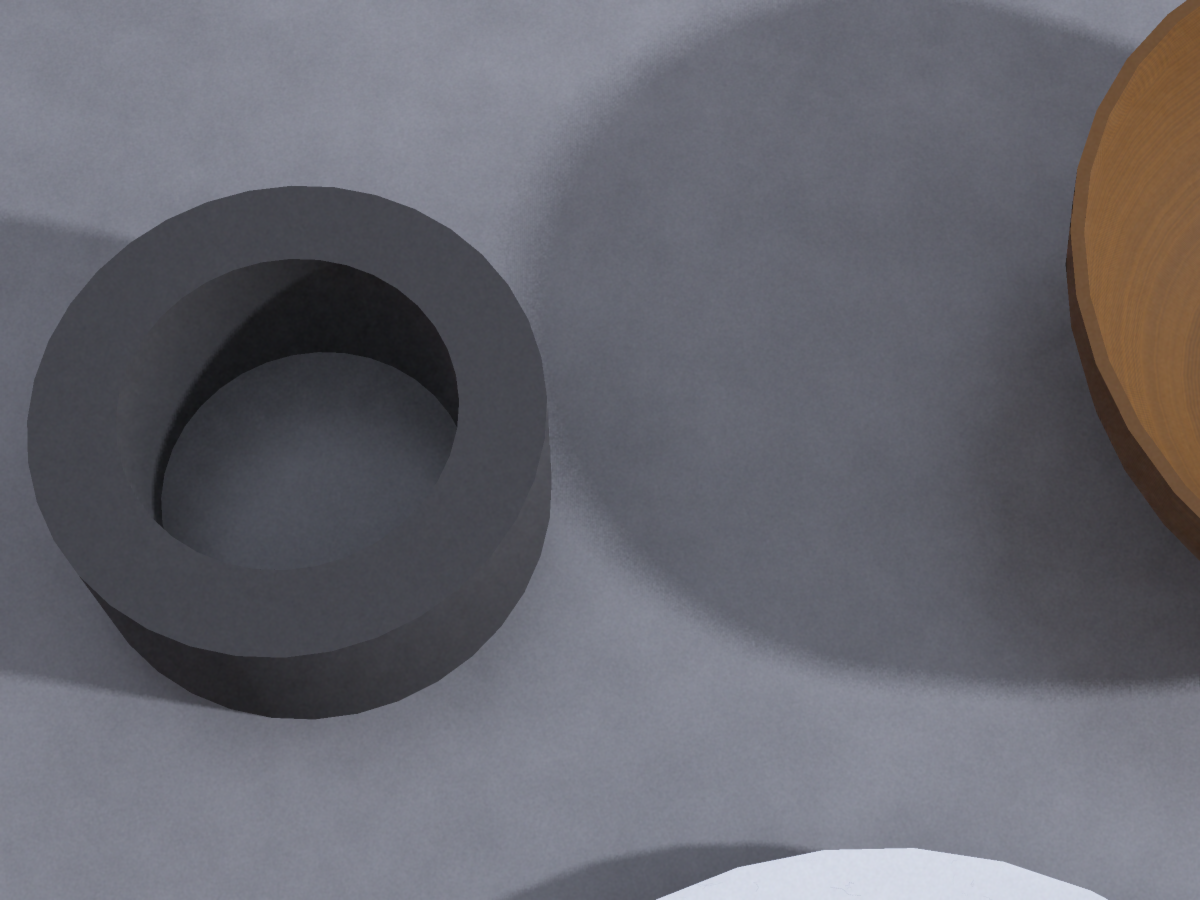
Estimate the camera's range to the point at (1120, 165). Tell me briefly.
I'd estimate 454 millimeters.

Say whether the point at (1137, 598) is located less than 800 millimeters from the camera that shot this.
Yes.

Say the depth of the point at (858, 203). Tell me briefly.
Roughly 501 millimeters.

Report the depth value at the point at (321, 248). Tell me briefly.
Around 440 millimeters.

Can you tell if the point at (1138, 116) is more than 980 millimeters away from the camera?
No.

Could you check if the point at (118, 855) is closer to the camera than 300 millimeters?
No.

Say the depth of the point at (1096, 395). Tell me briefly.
413 millimeters from the camera.

